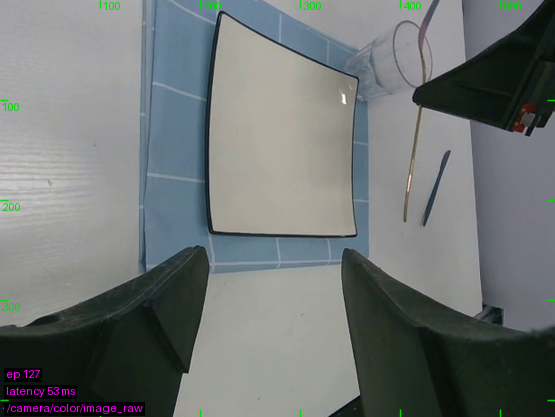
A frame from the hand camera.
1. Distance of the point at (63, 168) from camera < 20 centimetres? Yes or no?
No
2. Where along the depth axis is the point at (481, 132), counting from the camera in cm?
79.2
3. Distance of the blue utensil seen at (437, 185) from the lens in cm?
64.1
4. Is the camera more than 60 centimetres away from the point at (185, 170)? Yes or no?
No
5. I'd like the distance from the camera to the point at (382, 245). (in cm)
53.0
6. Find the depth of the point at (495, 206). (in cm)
78.2
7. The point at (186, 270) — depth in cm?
11.8
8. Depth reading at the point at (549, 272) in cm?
70.9
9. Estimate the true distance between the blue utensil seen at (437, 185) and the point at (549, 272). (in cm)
32.8
